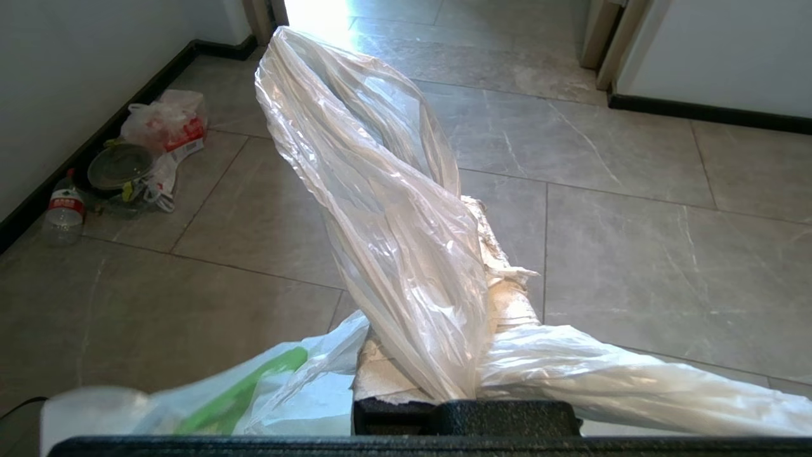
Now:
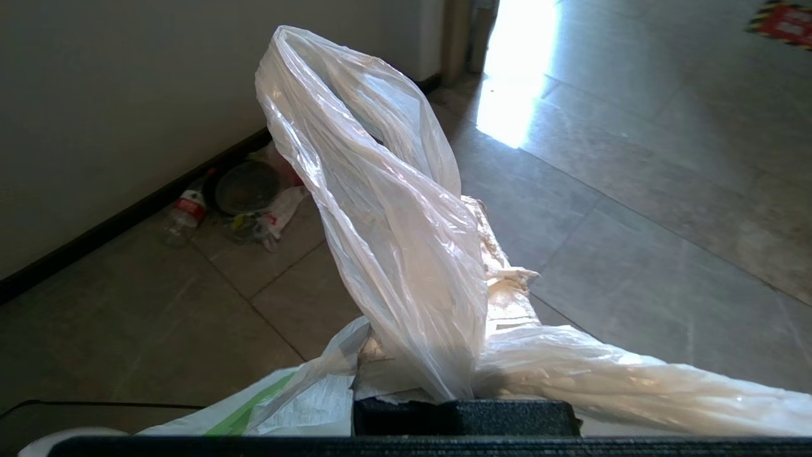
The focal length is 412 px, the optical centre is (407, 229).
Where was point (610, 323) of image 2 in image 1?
[554, 205]
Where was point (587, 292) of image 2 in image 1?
[533, 186]
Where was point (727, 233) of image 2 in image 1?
[634, 130]
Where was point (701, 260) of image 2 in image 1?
[618, 151]
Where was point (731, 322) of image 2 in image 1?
[645, 190]
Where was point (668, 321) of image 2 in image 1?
[598, 197]
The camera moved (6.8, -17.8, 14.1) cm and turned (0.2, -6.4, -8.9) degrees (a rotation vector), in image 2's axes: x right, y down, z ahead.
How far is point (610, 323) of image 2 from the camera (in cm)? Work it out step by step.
In image 1: (554, 205)
Lens distortion: small
Without the rotation = (554, 205) rotated by (-0.2, 6.4, 8.9) degrees = (610, 233)
Shift in y = 233 - 323 = -90 px
Pixels from centre = 233 - 229 = 4 px
Depth = (focal length * move down - pixels from centre * move ahead) / shift = (412 * (-17.8) - 4 * 14.1) / (-90) = (-7333.6 - 56.4) / (-90) = -7390 / (-90) = 82.1 cm
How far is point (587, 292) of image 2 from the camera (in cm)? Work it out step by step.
In image 1: (533, 186)
Lens distortion: small
Without the rotation = (533, 186) rotated by (-0.2, 6.4, 8.9) degrees = (590, 210)
Shift in y = 210 - 292 = -82 px
Pixels from centre = 210 - 229 = -19 px
Depth = (focal length * move down - pixels from centre * move ahead) / shift = (412 * (-17.8) - (-19) * 14.1) / (-82) = (-7333.6 - (-267.9)) / (-82) = -7065.7 / (-82) = 86.2 cm
